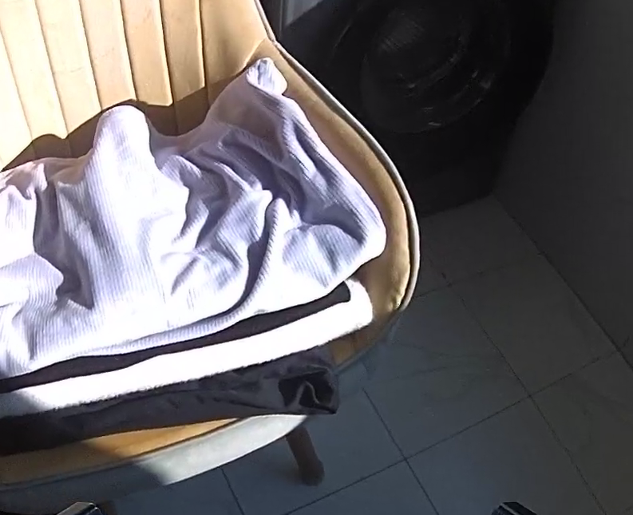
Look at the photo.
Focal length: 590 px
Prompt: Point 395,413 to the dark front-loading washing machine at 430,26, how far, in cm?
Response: ~67.0 centimetres

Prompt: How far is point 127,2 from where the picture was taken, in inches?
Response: It's 24.6 inches away.

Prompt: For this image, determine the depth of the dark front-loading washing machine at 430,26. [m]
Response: Depth: 0.942 metres.

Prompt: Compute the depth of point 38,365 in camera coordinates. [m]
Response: Somewhere near 0.441 metres.

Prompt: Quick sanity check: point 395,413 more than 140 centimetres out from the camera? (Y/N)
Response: N

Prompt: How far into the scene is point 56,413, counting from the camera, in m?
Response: That's 0.490 metres.

